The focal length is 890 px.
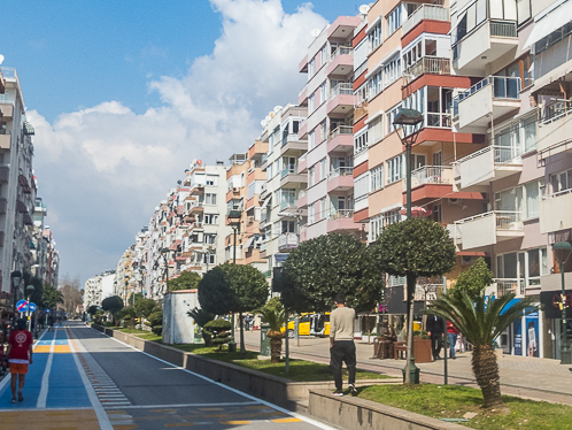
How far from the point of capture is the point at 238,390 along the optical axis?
77.9 ft

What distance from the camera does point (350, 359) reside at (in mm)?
17231

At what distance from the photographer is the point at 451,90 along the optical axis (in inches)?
1733

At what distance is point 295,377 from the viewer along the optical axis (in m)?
21.9

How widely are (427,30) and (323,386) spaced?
31.2 meters

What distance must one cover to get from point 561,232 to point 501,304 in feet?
70.4

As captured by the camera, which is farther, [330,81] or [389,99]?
[330,81]

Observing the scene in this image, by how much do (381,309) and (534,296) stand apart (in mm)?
16503

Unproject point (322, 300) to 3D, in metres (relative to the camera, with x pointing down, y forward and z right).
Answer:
(2.51, 26.33, 1.10)

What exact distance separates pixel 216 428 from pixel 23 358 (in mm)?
7423

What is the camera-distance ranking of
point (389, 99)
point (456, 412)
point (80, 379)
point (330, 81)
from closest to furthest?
point (456, 412) → point (80, 379) → point (389, 99) → point (330, 81)

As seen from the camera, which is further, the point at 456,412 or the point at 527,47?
the point at 527,47

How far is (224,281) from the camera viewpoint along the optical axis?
4077cm

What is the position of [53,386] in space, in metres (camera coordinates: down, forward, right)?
(4.77, 26.08, -6.40)

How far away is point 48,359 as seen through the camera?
4232 cm

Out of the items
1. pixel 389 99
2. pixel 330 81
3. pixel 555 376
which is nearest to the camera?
pixel 555 376

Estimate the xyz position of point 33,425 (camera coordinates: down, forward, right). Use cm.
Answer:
(368, 1646, -436)

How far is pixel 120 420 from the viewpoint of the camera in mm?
17098

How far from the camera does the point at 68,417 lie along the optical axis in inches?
697

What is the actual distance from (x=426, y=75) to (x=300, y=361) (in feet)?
64.3

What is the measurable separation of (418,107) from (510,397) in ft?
102

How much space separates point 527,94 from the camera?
36668 mm

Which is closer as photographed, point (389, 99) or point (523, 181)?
point (523, 181)
